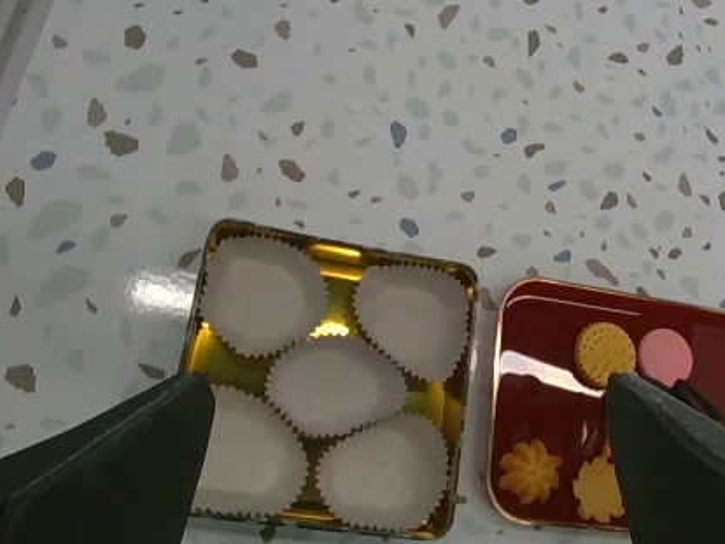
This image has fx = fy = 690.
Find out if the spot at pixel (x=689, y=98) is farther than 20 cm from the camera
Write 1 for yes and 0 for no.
1
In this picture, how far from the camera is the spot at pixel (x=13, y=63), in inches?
19.2
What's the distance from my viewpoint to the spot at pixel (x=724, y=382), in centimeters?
49.7
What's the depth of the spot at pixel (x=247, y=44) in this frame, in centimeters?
51.1
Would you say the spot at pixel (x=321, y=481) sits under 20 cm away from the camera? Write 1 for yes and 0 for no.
0
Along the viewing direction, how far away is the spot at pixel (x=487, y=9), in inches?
21.8
